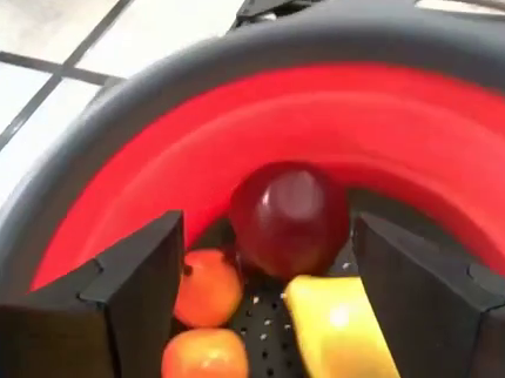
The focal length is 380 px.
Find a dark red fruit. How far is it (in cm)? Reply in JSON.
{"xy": [289, 218], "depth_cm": 14.0}
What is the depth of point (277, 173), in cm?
14.9
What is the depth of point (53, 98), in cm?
170.8
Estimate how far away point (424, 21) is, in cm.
12.8
